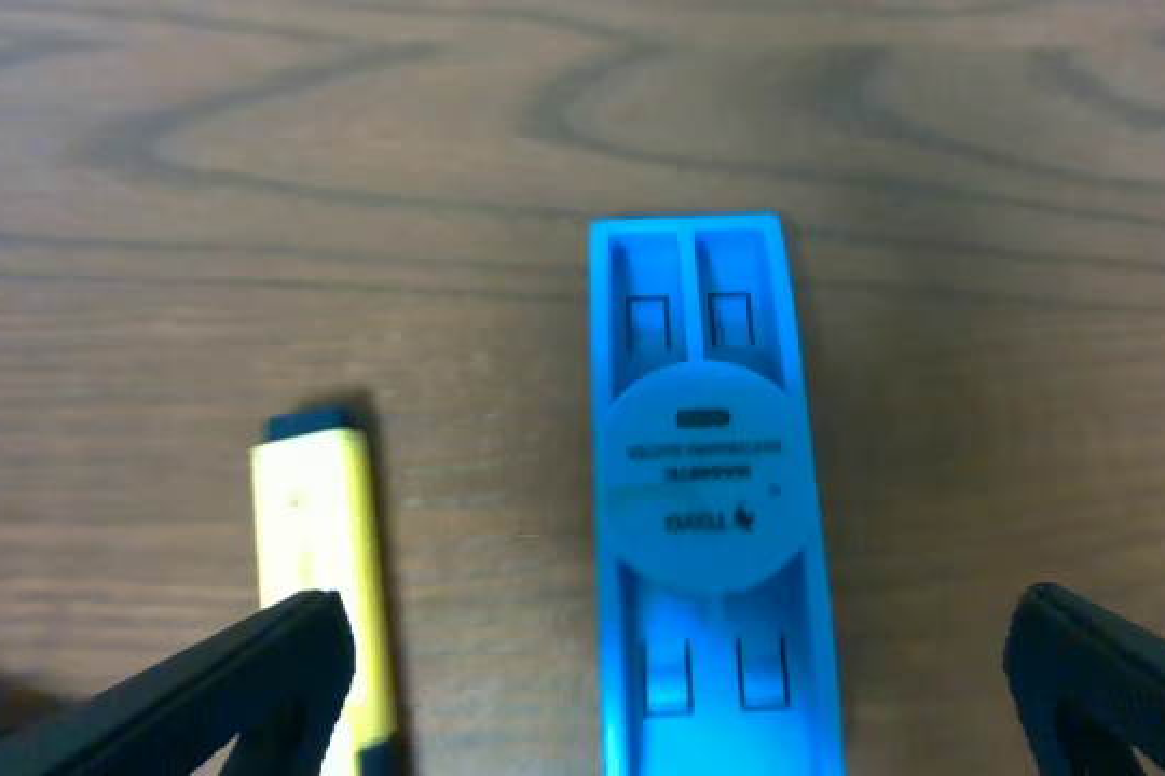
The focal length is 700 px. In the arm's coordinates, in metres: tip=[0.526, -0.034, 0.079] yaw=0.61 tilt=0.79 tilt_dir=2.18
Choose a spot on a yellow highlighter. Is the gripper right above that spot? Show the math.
Yellow highlighter: pixel (311, 462)
Spot straight below the gripper: (669, 644)
Error right in the image ≈ -0.090 m
Error up in the image ≈ 0.042 m
Image right, in the arm's axes = (cos(yaw), sin(yaw)) = (cos(0.61), sin(0.61)) = (0.820, 0.573)
Image up, in the arm's axes = (-sin(yaw), cos(yaw)) = (-0.573, 0.820)
Move = error right · image right + error up · image up = -0.090 · (0.820, 0.573) + 0.042 · (-0.573, 0.820) = (-0.098, -0.017) m
New position = tip + move = (0.526, -0.034) + (-0.098, -0.017) = (0.428, -0.051) m
Length of the move = √((-0.098)² + (-0.017)²) = 0.099 m
Lined up (within 0.02 m)? 0.099 ≥ 0.02, so no
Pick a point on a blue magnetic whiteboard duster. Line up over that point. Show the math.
Blue magnetic whiteboard duster: pixel (717, 636)
Spot straight below the gripper: (669, 644)
Error right in the image ≈ 0.010 m
Error up in the image ≈ 0.003 m
Image right, in the arm's axes = (cos(yaw), sin(yaw)) = (cos(0.61), sin(0.61)) = (0.820, 0.573)
Image up, in the arm's axes = (-sin(yaw), cos(yaw)) = (-0.573, 0.820)
Move = error right · image right + error up · image up = 0.010 · (0.820, 0.573) + 0.003 · (-0.573, 0.820) = (0.006, 0.008) m
New position = tip + move = (0.526, -0.034) + (0.006, 0.008) = (0.532, -0.026) m
Length of the move = √(0.006² + 0.008²) = 0.010 m
Lined up to begin with (within 0.02 m)? 0.010 < 0.02, so yes
